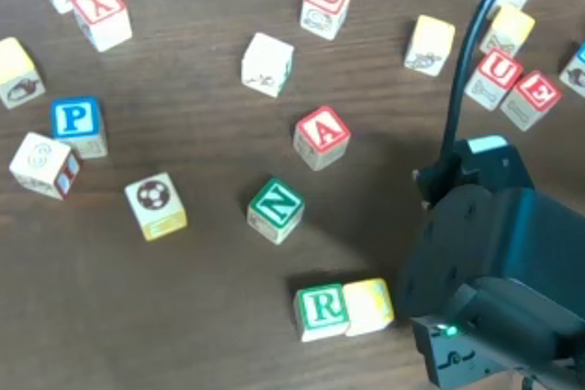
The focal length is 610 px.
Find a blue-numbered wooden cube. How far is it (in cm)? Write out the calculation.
Pixel: (77, 116)
Edges: (79, 97), (79, 155)
Size in pixels = 155 - 97 = 58 px
Actual size ≈ 3.8 cm
Depth = focal length * actual size / size in pixels = 610 * 3.8 / 58 = 40.0 cm
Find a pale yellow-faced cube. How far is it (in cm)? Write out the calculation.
Pixel: (364, 294)
Edges: (361, 283), (372, 332)
Size in pixels = sqrt((372 - 361)^2 + (332 - 283)^2) = 50 px
Actual size ≈ 3.4 cm
Depth = focal length * actual size / size in pixels = 610 * 3.4 / 50 = 41.5 cm
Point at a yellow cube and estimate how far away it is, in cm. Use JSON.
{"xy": [506, 38], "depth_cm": 49.1}
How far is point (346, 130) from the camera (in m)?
0.43
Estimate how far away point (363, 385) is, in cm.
41.5
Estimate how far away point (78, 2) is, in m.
0.43
